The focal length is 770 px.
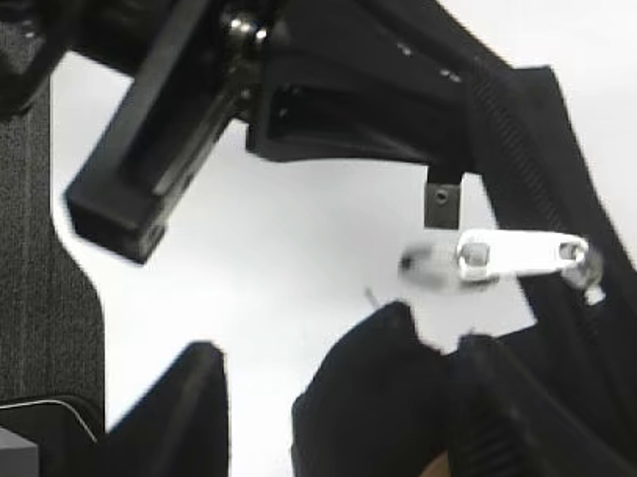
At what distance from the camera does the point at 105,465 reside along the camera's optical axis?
8.4cm

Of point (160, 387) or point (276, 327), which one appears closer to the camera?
point (160, 387)

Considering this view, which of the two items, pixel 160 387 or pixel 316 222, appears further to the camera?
pixel 316 222

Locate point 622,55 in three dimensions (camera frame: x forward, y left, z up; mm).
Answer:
(421, -168, 101)

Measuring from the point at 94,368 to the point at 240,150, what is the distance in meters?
0.707

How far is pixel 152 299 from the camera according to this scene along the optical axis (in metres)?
0.375

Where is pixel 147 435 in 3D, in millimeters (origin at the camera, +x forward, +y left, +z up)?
(89, 20, -23)

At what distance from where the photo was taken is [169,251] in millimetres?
385

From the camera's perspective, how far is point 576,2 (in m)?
0.436

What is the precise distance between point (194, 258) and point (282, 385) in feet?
0.255

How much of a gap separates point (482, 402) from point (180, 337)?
11.10 inches

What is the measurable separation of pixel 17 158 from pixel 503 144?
44.14 inches

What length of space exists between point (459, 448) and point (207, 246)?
0.282 metres

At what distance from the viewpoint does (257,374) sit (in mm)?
361

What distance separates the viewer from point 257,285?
37.8 centimetres

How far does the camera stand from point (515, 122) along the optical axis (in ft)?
0.502

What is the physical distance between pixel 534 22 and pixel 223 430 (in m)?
0.376

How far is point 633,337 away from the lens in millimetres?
143

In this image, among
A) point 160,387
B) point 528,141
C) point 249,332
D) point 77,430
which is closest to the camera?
point 160,387

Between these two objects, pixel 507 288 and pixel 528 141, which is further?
pixel 507 288

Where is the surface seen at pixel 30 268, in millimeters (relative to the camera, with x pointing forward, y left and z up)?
(1091, 400, -41)

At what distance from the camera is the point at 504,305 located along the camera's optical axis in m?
0.371

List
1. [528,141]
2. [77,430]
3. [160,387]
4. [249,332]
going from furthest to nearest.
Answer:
[77,430] → [249,332] → [528,141] → [160,387]
